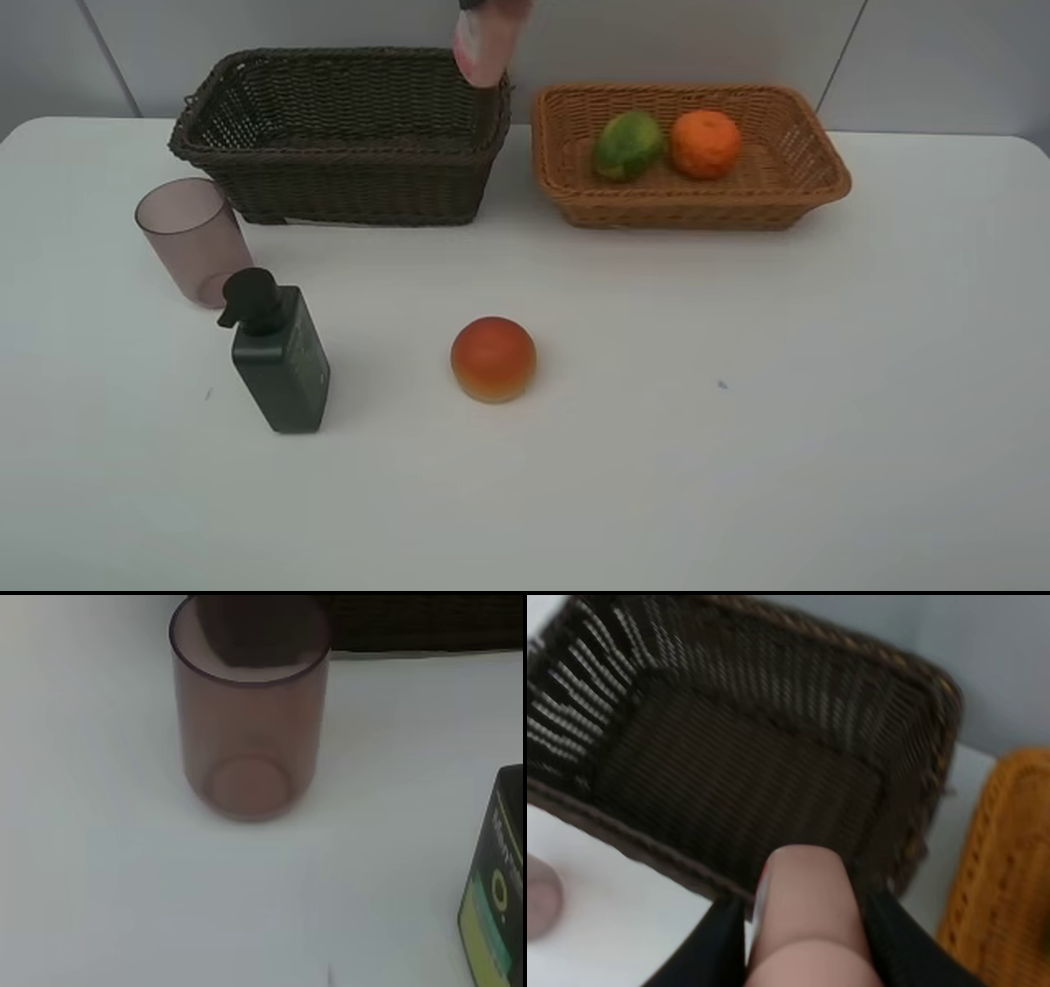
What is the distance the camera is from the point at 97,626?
559 mm

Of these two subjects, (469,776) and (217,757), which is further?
(469,776)

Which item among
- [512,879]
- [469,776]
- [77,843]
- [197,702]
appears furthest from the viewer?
[469,776]

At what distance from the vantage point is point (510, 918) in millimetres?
364

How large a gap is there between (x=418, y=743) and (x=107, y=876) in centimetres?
17.4

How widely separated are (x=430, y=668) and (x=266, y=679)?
0.482 ft

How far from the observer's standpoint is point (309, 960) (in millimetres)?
425

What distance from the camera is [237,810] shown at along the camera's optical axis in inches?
18.24

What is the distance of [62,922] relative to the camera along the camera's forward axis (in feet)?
1.42

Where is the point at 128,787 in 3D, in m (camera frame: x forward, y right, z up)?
(0.484, -0.065, 0.002)

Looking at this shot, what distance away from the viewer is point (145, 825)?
0.47 m

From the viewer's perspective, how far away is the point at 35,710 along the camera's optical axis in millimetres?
516

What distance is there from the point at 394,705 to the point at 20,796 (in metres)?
0.20

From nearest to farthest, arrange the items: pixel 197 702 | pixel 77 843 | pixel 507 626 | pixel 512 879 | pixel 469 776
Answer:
pixel 512 879, pixel 197 702, pixel 77 843, pixel 469 776, pixel 507 626

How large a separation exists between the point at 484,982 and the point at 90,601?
1.032 feet

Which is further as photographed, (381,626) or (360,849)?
(381,626)

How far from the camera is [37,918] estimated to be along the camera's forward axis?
0.43 metres

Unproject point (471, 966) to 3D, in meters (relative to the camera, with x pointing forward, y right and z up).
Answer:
(0.419, 0.089, -0.074)

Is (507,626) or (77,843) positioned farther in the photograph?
(507,626)

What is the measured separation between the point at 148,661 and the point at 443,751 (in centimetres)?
16.6

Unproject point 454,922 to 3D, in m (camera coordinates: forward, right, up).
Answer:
(0.439, 0.086, -0.058)

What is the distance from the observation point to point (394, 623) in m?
0.52

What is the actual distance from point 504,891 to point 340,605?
0.20m
